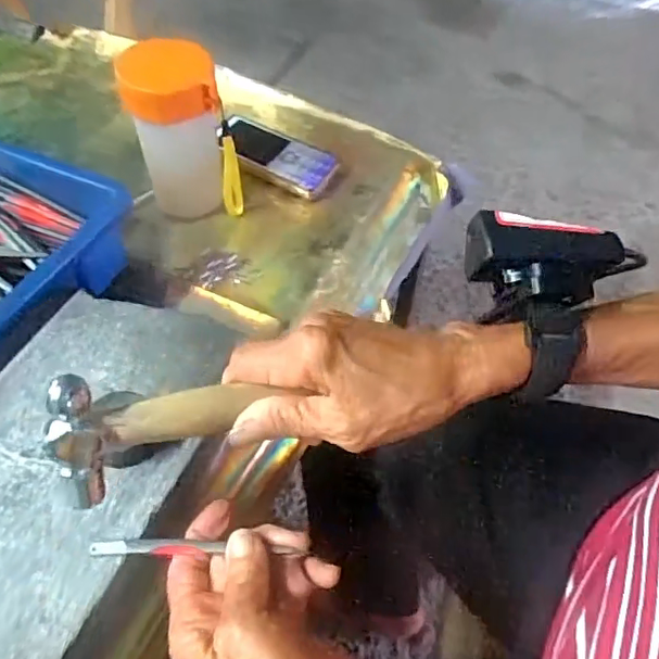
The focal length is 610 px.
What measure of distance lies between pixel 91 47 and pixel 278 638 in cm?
65.0

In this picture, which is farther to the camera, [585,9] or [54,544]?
[585,9]

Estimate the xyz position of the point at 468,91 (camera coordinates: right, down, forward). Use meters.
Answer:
(0.364, -0.623, 1.590)

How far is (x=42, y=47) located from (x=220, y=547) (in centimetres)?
61.1

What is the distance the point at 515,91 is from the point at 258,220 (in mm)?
1394

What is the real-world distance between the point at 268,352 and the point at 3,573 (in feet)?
0.572

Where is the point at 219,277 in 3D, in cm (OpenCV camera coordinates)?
(-9.0, -4.3, 50.4)

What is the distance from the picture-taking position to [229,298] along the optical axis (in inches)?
19.27

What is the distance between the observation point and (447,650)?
0.431 m

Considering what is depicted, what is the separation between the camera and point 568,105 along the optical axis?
1.715m

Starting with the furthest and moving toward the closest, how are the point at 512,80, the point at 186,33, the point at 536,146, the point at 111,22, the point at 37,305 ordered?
the point at 512,80 > the point at 536,146 > the point at 186,33 > the point at 111,22 > the point at 37,305

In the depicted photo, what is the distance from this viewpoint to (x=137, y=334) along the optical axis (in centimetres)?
39.2

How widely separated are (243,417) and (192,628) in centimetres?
9.5

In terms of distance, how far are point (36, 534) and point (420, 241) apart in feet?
1.306

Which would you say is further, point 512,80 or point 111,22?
point 512,80

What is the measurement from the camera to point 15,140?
583mm

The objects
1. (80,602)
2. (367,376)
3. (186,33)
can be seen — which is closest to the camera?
(367,376)

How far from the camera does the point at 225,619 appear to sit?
10.30 inches

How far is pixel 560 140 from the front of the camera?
5.156ft

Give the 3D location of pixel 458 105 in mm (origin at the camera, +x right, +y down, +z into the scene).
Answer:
(324, -561, 1522)

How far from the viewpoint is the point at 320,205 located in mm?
552

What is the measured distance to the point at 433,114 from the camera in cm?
147.1
